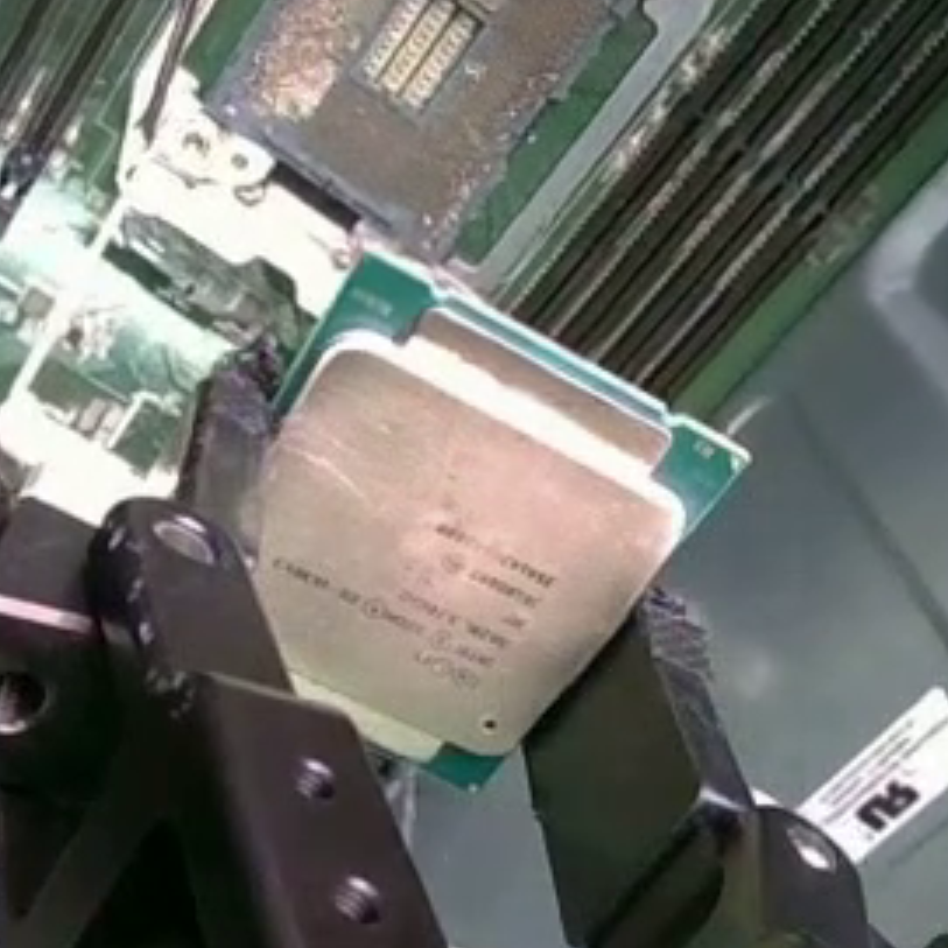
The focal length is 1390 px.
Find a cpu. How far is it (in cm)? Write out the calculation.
Location: (484, 505)
Opposite edges: (275, 431), (618, 629)
Span in the image = sqrt((618 - 275)**2 + (629 - 431)**2) = 396 px
Actual span ~ 4.3 cm
Distance from the camera = focal length * actual span / span in the image = 1390 * 4.3 / 396 = 15.1 cm
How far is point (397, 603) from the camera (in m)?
0.148
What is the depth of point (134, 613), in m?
0.103
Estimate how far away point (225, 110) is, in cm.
24.3
